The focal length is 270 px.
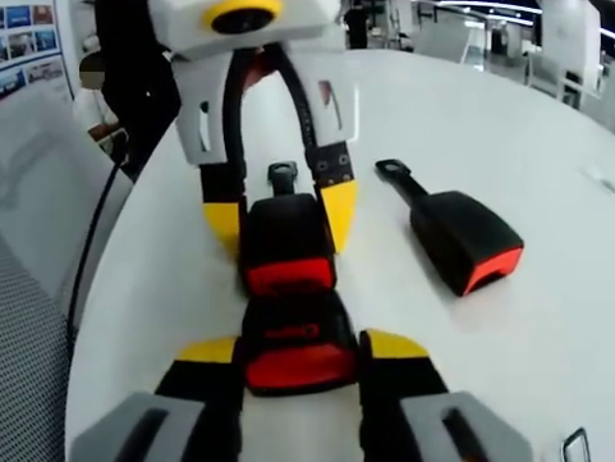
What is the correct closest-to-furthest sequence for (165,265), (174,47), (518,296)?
(174,47) < (518,296) < (165,265)

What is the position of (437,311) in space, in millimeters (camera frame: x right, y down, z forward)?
(73, 45, 133)

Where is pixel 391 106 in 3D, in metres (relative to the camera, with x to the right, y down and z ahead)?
(0.144, -0.205, 0.402)

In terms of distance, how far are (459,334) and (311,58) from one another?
0.535 feet

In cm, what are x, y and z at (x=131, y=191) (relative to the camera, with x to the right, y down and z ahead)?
(-21.6, -4.6, 27.7)

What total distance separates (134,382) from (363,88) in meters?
0.598

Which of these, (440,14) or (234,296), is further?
(440,14)

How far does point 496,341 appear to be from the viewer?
111 millimetres

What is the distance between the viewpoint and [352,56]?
1.009m

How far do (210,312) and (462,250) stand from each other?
0.480 ft

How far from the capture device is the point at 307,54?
0.376 ft

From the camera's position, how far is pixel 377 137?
0.307 m

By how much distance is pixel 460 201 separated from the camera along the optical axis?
0.160 metres

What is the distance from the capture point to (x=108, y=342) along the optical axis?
0.419 ft

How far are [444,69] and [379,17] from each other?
5347 mm

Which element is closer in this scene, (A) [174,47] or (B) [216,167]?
(A) [174,47]

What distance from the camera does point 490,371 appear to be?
0.100 meters

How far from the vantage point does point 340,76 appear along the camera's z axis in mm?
123

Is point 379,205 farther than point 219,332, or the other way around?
point 379,205

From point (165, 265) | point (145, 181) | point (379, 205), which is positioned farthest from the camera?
point (145, 181)

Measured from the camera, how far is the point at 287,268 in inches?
5.22

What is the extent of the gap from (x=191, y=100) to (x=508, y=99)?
2.372ft

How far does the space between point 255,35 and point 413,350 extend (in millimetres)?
140
